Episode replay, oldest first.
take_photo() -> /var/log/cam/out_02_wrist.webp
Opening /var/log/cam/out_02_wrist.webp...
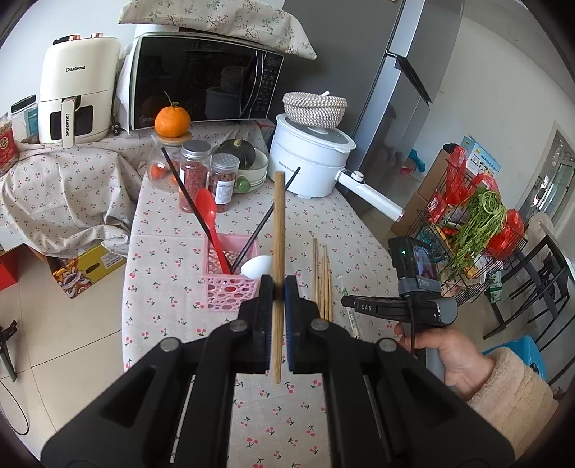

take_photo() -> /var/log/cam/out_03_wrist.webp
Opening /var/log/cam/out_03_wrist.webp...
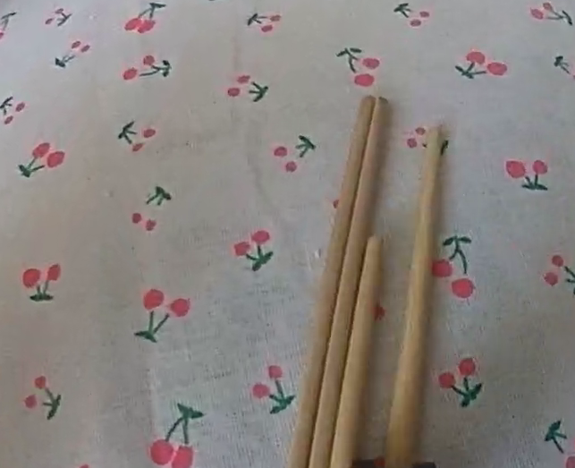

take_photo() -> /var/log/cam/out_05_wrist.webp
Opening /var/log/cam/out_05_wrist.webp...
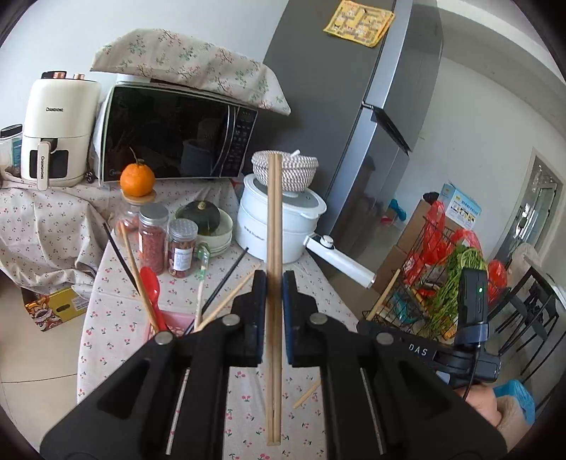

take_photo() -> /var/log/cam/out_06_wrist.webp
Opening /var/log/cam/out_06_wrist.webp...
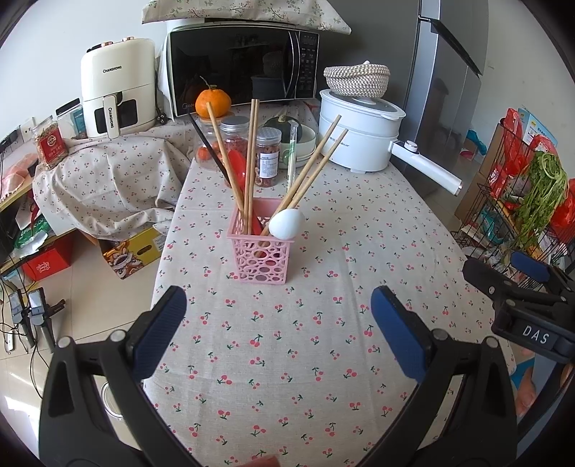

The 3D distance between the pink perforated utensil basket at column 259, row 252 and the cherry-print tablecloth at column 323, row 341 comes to 5.5 inches.
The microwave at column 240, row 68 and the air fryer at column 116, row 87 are 13.3 inches apart.
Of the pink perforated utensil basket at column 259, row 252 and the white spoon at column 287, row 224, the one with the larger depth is the pink perforated utensil basket.
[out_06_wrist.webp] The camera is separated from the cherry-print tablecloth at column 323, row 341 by 9.8 inches.
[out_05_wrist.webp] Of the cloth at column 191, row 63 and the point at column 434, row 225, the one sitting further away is the point at column 434, row 225.
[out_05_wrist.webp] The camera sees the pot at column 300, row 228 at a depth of 20.8 inches.
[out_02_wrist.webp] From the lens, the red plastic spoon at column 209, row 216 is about 10.9 inches away.
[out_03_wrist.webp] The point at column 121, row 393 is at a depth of 5.4 inches.
